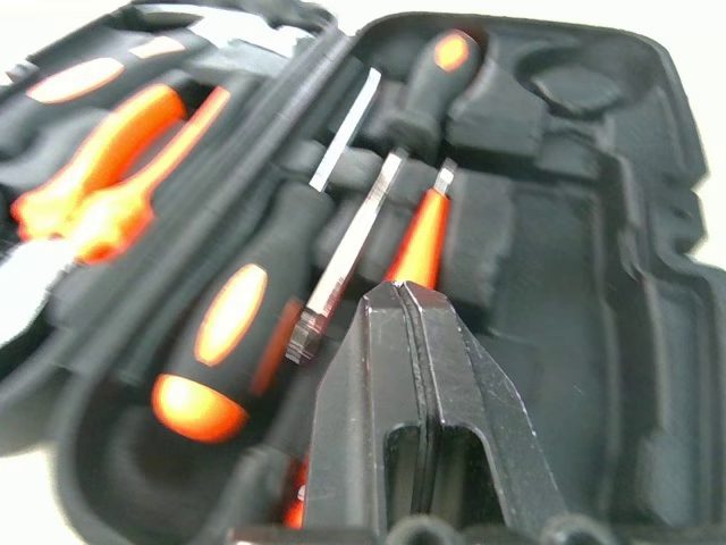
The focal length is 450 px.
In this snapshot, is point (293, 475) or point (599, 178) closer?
point (293, 475)

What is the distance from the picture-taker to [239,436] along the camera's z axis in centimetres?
11.0

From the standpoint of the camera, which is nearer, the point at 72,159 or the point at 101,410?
the point at 101,410

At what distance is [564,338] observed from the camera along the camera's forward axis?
0.422 ft

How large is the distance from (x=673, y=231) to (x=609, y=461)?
0.215ft

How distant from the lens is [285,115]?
170 millimetres

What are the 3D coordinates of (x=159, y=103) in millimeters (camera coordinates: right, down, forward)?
(-82, -70, 182)

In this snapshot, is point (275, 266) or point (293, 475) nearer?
point (293, 475)

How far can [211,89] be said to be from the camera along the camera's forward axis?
0.196 m

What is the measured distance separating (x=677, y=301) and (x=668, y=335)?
0.011 metres

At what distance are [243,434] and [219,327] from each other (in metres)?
0.027

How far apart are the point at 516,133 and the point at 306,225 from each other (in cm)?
8.7

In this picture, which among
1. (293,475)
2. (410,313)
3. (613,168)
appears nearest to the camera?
(410,313)

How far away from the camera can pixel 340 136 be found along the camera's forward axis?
171 millimetres

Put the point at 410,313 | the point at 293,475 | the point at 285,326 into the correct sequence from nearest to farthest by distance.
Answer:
1. the point at 410,313
2. the point at 293,475
3. the point at 285,326

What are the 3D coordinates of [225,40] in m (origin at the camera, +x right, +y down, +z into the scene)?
(-0.067, -0.117, 0.221)

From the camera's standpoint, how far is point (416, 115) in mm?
168

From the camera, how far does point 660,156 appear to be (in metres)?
0.146

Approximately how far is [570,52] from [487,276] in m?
0.142

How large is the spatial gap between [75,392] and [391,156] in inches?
4.65

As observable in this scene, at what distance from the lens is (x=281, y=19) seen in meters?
0.236

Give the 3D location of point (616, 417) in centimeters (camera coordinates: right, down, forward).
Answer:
(6.5, 3.6, 11.2)

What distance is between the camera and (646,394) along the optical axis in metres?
0.105
